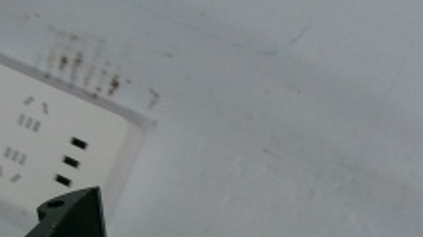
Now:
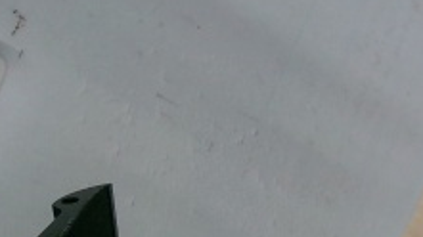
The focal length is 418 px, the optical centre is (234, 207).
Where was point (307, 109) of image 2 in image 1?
[400, 157]
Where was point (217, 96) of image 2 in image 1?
[316, 149]
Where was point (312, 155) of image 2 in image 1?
[408, 199]
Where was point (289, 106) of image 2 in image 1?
[384, 154]
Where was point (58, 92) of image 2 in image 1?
[182, 152]
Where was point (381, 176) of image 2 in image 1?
out of view
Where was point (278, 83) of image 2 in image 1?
[372, 134]
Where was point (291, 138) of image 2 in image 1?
[387, 184]
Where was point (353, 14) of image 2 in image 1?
out of view
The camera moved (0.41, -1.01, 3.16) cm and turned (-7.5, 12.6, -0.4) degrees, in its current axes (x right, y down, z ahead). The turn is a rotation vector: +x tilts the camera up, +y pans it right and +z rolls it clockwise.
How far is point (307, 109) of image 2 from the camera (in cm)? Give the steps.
Same point in image 1: (400, 157)
Lens distortion: small
With the camera's turn undone = (400, 157) rotated by (7.5, -12.6, 0.4) degrees = (304, 106)
Disparity in x = 304 - 307 = -3 px, too small to triangulate
Depth by eye ≈ 26.8 cm
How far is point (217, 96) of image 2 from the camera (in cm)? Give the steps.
Same point in image 1: (316, 149)
Lens distortion: small
With the camera's turn undone = (316, 149) rotated by (7.5, -12.6, 0.4) degrees = (224, 94)
Disparity in x = 224 - 217 = 7 px, too small to triangulate
Depth by eye ≈ 26.2 cm
